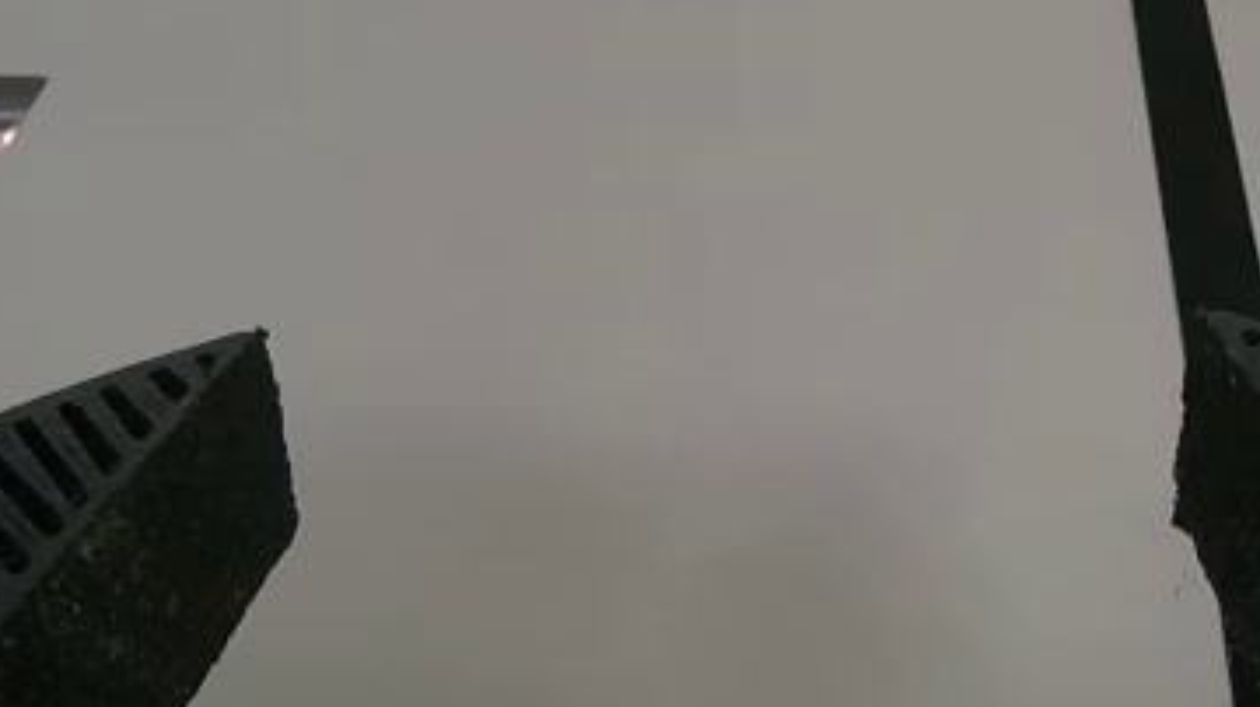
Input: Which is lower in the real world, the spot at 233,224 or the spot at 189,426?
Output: the spot at 233,224
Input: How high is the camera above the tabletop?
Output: 27.7 cm
